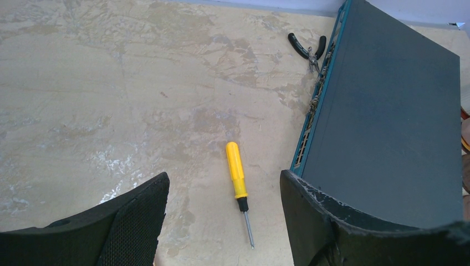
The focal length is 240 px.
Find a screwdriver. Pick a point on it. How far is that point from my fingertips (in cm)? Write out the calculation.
Where the fingertips would meet: pixel (226, 175), depth: about 14.8 cm
Screwdriver: pixel (234, 158), depth: about 34.3 cm
Ahead = object depth - fingertip depth = 34.3 - 14.8 = 19.5 cm
Right of the fingertips: about 0.1 cm
Down from the fingertips: about 0.8 cm
Straight-line distance = sqrt(ahead^2 + right^2 + down^2) = sqrt(19.5^2 + 0.1^2 + 0.8^2) = 19.5 cm
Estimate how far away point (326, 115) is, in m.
0.38
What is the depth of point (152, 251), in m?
0.12
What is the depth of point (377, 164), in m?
0.37
